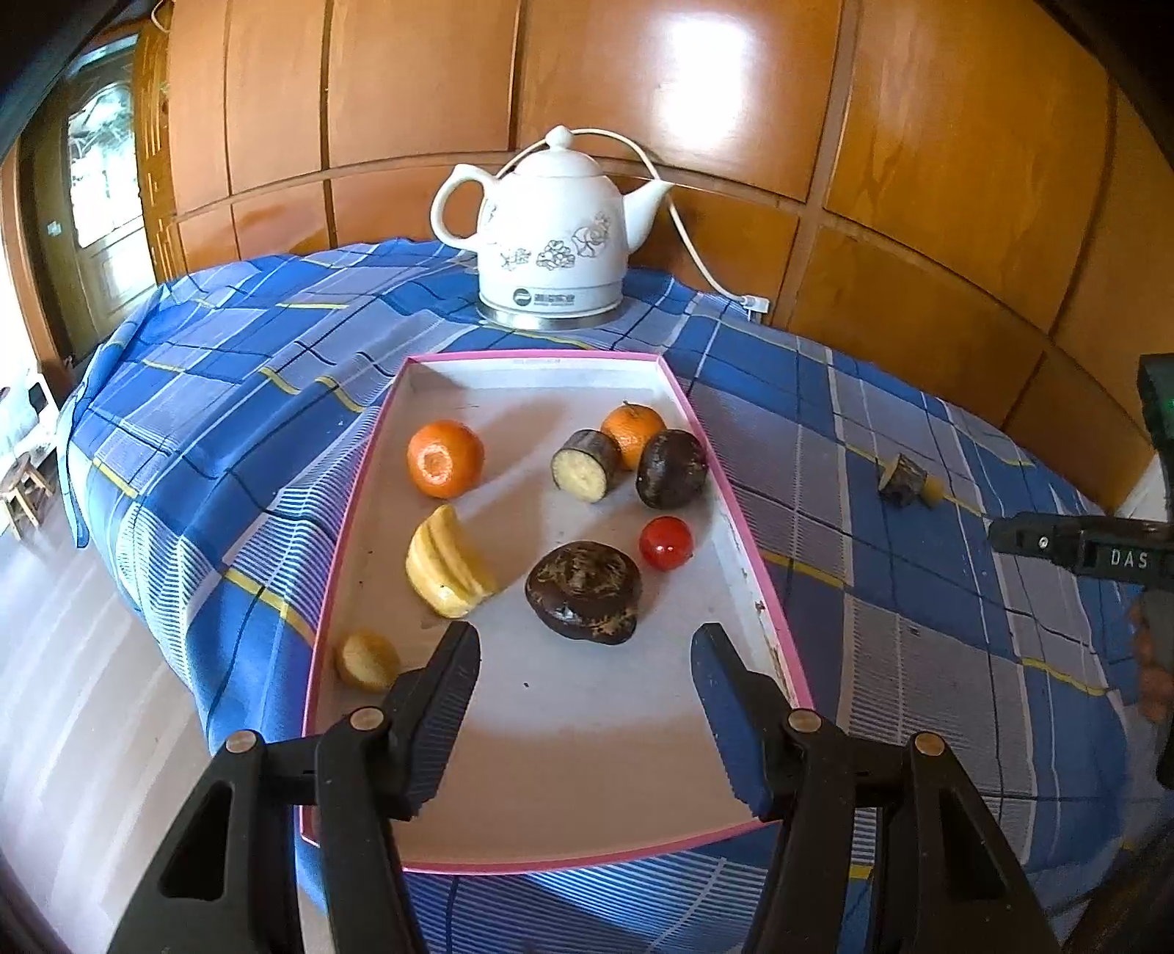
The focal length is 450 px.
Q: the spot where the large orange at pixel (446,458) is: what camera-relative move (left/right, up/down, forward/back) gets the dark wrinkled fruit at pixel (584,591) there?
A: left 2.7 inches; up 2.3 inches; forward 1.6 inches
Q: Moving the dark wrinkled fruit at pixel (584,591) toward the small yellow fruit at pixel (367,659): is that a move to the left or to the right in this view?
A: left
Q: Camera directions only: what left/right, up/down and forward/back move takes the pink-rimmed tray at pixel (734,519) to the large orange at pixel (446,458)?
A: left 5.7 inches; up 1.2 inches; forward 0.2 inches
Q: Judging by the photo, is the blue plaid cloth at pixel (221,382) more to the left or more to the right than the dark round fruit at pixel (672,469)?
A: left
